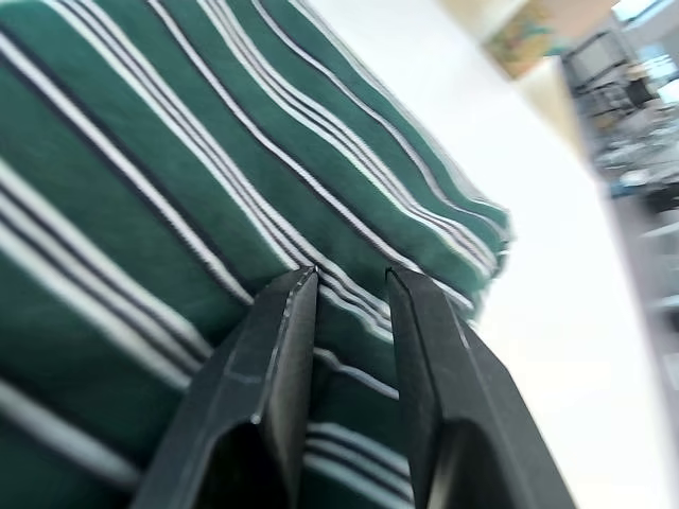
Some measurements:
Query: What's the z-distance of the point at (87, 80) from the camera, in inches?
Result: 3.2 inches.
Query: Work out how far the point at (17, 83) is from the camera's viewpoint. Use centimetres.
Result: 7.2 centimetres.
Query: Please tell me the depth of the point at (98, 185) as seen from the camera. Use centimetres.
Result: 7.5 centimetres.
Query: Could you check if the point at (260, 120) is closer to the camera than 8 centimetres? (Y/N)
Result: N.
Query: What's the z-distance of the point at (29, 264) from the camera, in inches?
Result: 2.5 inches.
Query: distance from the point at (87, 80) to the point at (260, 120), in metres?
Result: 0.048 metres.
